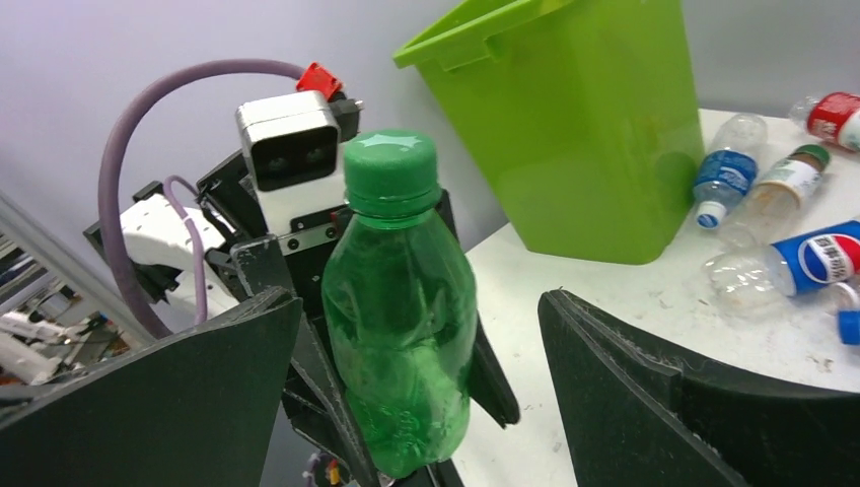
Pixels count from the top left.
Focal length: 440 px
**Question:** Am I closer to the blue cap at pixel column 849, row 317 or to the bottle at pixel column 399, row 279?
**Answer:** The bottle

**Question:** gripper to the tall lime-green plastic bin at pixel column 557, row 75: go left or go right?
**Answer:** Right

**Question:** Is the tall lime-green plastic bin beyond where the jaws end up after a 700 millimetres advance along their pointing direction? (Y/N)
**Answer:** N

